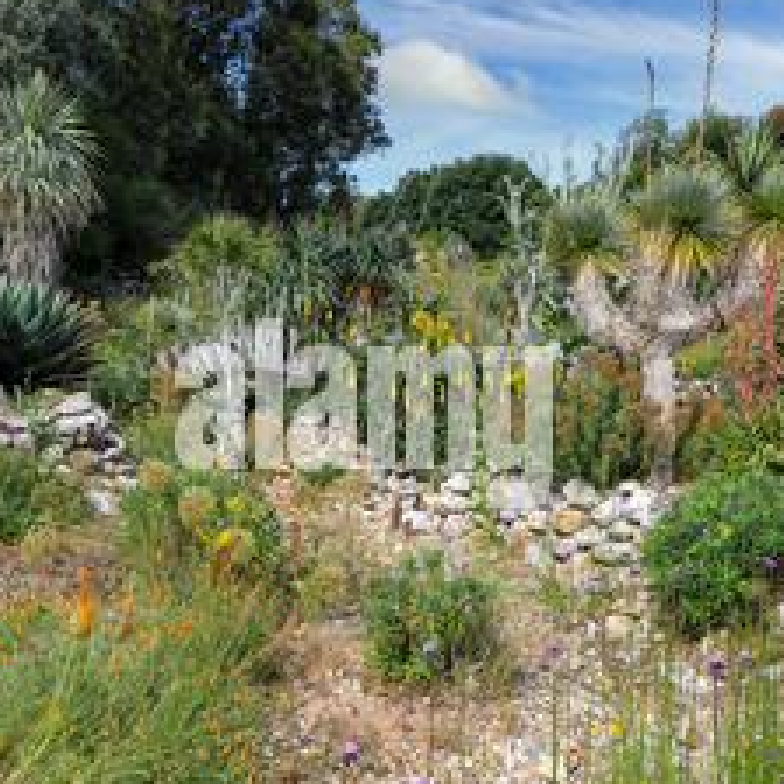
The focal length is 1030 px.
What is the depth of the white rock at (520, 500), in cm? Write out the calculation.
Opposite edges: (490, 500), (545, 500)
Real span ≈ 31.1 cm
Apparent span = 545 - 490 = 55 px
Distance = focal length × real span / apparent span = 1030 × 31.1 / 55 = 582.4 cm
